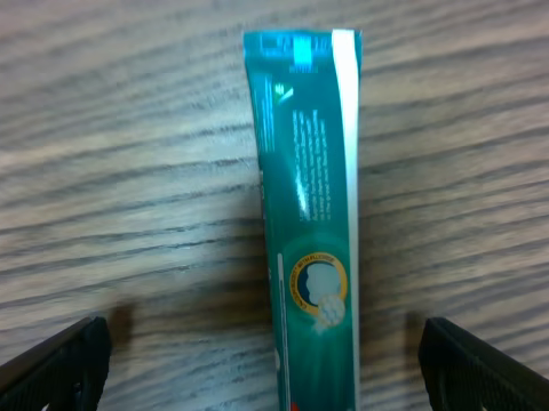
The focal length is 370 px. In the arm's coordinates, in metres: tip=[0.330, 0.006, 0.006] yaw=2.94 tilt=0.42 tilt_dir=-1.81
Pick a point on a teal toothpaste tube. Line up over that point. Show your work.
Teal toothpaste tube: at (302, 63)
Where the gripper would land: (258, 320)
Offset right in the image ≈ 0.011 m
Offset up in the image ≈ 0.074 m
Image right, in the arm's axes = (cos(yaw), sin(yaw)) = (cos(2.94), sin(2.94)) = (-0.980, 0.200)
Image up, in the arm's axes = (-sin(yaw), cos(yaw)) = (-0.200, -0.980)
Move = offset right × image right + offset up × image up = 0.011 × (-0.980, 0.200) + 0.074 × (-0.200, -0.980) = (-0.026, -0.070) m
Target = tip + move = (0.330, 0.006) + (-0.026, -0.070) = (0.304, -0.064) m
Distance to move = √((-0.026)² + (-0.070)²) = 0.075 m
Lined up already (within 0.02 m)? 0.075 ≥ 0.02, so no
